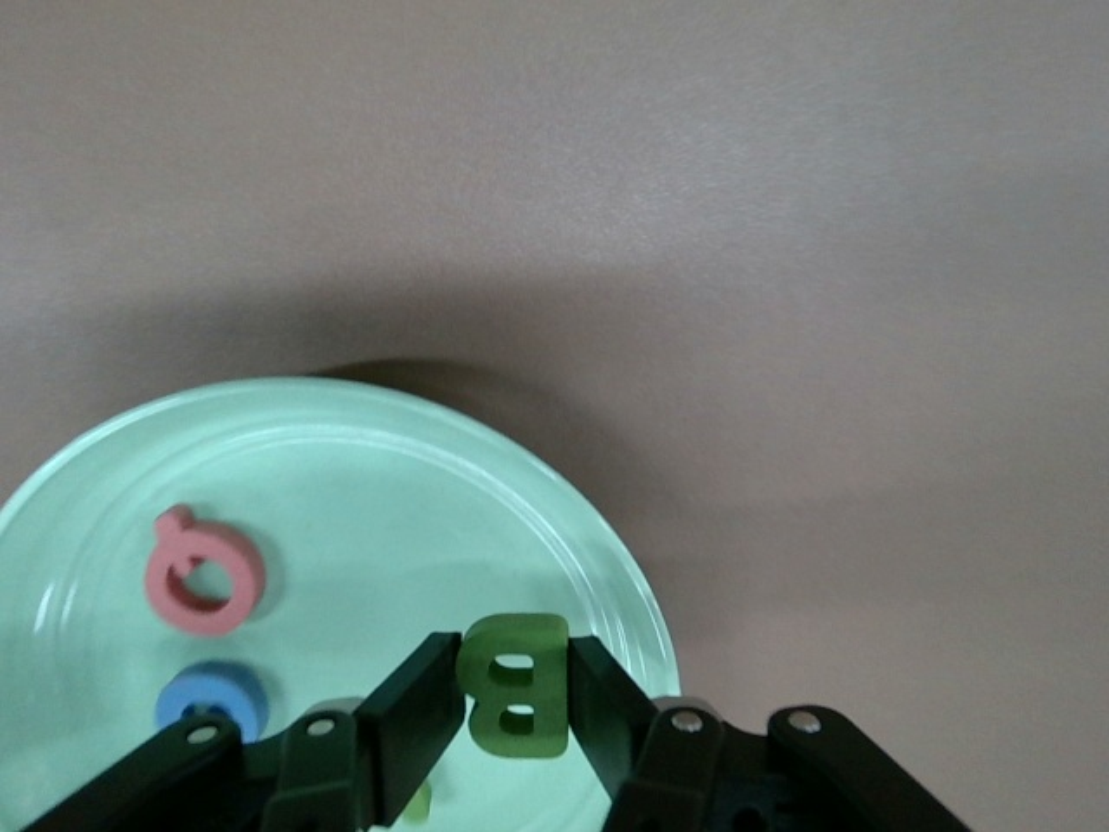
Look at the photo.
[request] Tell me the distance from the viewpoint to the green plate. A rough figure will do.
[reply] 0.19m
